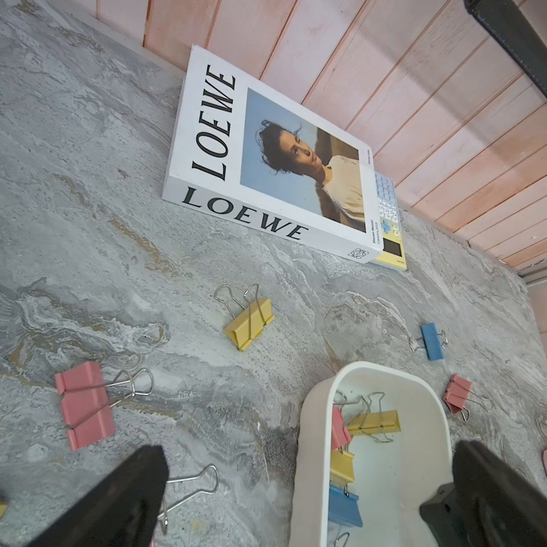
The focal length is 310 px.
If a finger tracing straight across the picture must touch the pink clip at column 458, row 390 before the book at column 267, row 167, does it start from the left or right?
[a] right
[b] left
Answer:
[a] right
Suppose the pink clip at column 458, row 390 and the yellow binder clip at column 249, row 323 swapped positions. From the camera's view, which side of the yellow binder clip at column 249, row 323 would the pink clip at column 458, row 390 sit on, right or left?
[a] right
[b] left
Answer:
[b] left
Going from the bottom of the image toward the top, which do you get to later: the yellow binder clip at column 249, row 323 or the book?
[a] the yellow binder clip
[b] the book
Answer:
[b] the book
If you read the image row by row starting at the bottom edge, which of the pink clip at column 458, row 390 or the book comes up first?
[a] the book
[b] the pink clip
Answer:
[b] the pink clip
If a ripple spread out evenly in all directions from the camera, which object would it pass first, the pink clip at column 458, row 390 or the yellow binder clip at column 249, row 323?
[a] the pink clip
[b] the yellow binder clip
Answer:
[b] the yellow binder clip
